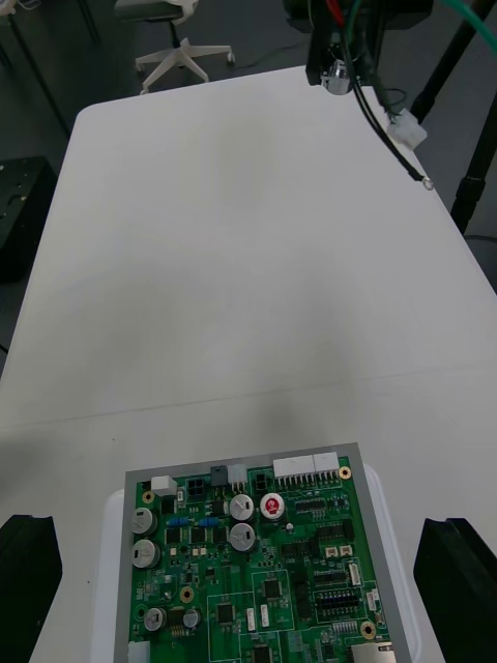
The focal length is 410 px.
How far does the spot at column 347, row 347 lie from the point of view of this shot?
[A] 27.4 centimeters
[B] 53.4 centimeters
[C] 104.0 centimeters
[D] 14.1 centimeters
[B]
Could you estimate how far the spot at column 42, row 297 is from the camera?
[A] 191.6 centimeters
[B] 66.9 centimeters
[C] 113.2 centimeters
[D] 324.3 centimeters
[B]
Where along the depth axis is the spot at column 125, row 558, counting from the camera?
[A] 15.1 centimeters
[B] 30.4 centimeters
[B]
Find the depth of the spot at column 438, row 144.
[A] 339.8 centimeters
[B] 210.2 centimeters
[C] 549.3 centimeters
[B]
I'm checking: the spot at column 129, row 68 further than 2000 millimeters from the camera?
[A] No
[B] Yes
[B]
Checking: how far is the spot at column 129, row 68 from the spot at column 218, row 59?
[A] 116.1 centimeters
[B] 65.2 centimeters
[B]
